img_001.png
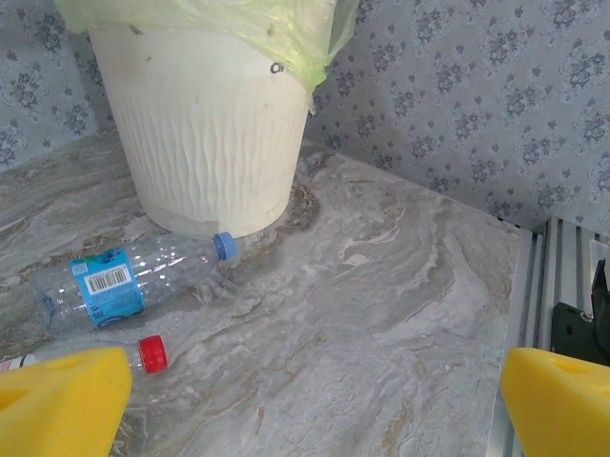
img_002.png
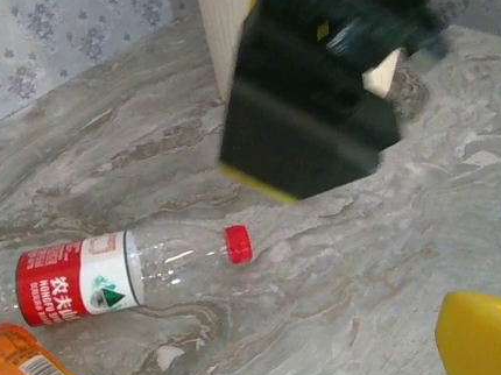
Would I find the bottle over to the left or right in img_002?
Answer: Left
